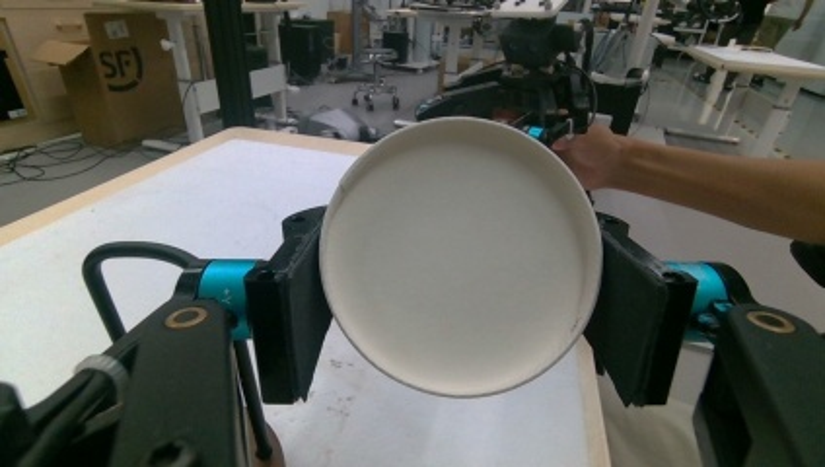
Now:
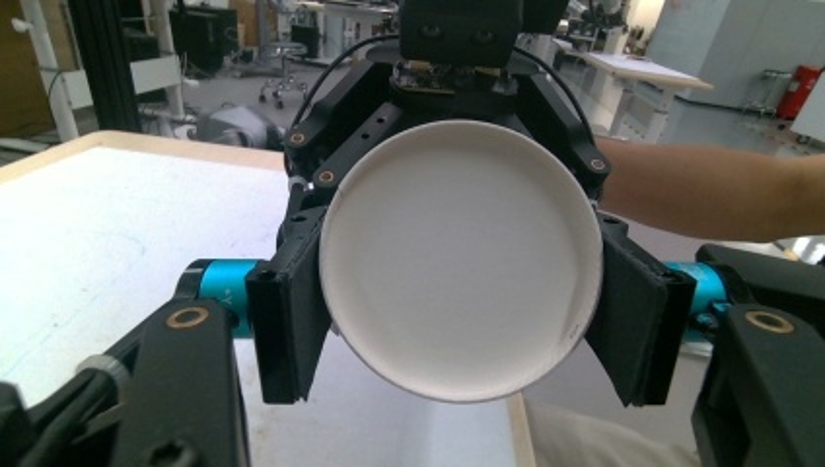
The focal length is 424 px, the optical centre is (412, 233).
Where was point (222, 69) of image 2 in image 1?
[319, 75]
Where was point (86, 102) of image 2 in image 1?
[214, 106]
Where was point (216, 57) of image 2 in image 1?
[315, 65]
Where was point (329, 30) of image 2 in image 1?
[418, 35]
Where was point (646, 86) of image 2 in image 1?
[766, 80]
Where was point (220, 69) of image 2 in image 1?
[318, 75]
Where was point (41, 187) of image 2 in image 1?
[199, 169]
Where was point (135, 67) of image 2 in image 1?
[252, 75]
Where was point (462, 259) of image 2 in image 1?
moved
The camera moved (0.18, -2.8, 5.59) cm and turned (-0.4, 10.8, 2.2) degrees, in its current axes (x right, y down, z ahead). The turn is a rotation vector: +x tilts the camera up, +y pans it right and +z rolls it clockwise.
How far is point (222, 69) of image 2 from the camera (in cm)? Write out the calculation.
Match in image 1: (319, 75)
Lens distortion: small
With the camera's turn undone = (319, 75) rotated by (0.4, -10.8, -2.2) degrees = (223, 67)
Shift in y = 67 - 69 = -2 px, too small to triangulate
Depth by eye ~ 336.7 cm
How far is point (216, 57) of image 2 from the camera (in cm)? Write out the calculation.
Match in image 1: (315, 65)
Lens distortion: small
With the camera's turn undone = (315, 65) rotated by (0.4, -10.8, -2.2) degrees = (218, 56)
Shift in x = 218 - 216 = 2 px, too small to triangulate
Depth by eye ~ 324.2 cm
